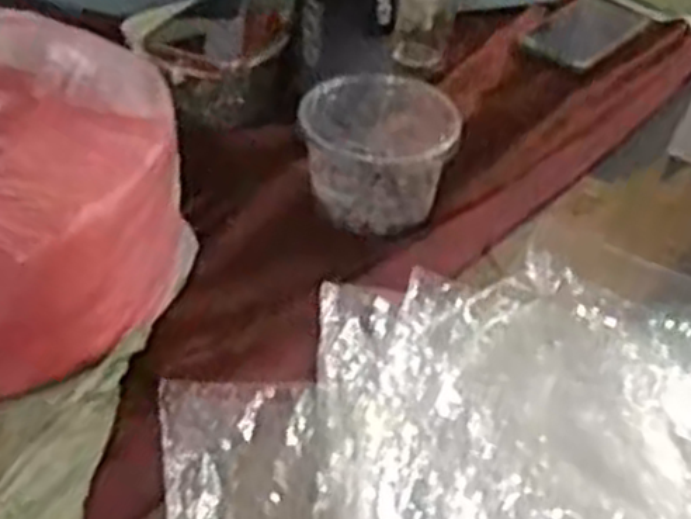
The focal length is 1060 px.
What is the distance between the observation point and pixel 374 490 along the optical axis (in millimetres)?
557

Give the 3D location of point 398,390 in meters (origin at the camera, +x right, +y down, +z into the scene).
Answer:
(0.031, 0.075, 0.609)

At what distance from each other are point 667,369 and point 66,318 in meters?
0.357

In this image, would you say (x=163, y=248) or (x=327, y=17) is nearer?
(x=163, y=248)

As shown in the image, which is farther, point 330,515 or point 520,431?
point 520,431

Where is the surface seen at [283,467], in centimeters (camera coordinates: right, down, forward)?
(-3.3, 11.0, 56.1)

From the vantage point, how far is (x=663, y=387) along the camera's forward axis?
62.8 centimetres

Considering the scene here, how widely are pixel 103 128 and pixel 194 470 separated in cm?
19.3

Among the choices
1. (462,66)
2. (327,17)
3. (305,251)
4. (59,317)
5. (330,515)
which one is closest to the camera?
(330,515)

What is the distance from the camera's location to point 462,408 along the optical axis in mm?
606

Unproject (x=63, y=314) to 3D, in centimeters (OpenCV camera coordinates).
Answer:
(-15.8, 3.1, 60.2)

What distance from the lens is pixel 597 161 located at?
2.730 ft

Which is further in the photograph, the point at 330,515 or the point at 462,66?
the point at 462,66

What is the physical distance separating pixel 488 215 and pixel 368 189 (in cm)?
9.2

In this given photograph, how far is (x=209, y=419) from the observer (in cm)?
56.5

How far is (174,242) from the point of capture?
0.656m

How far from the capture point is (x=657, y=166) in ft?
2.725

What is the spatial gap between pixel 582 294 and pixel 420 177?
14.8 centimetres

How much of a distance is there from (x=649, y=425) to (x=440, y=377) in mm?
126

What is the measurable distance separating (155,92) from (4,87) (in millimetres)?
94

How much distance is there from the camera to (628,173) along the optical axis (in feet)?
2.698

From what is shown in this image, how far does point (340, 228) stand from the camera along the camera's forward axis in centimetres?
74.3

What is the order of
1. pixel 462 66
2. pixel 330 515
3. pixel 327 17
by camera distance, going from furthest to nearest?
pixel 462 66 > pixel 327 17 > pixel 330 515
